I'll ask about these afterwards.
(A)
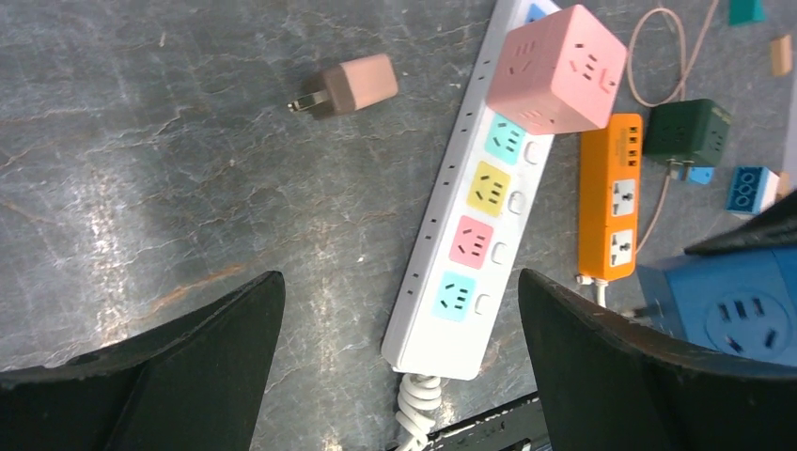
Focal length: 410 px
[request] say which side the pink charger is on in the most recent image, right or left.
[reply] right
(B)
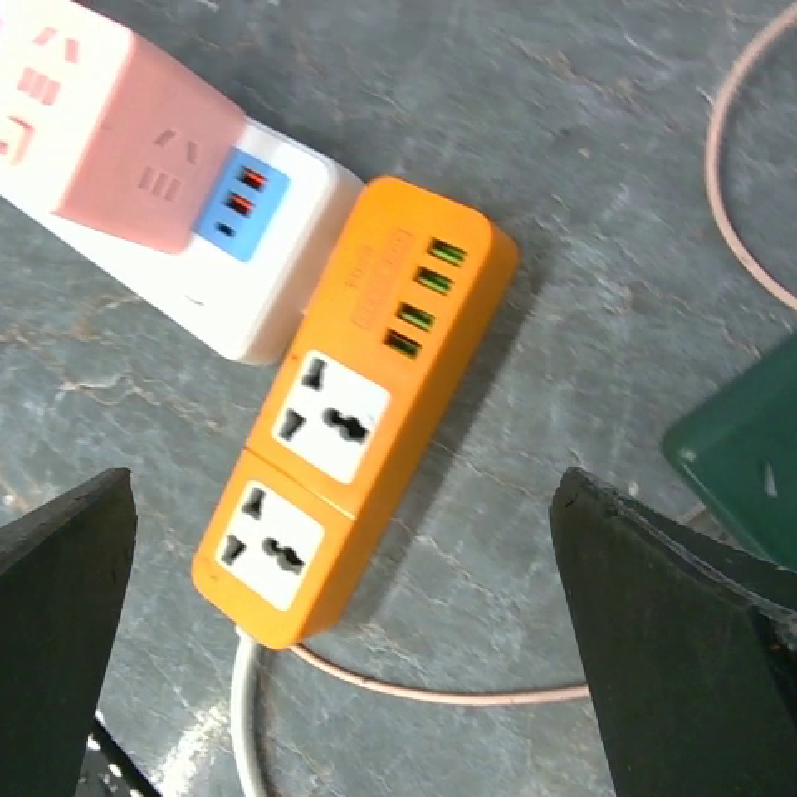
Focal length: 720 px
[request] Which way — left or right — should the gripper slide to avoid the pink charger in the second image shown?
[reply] right
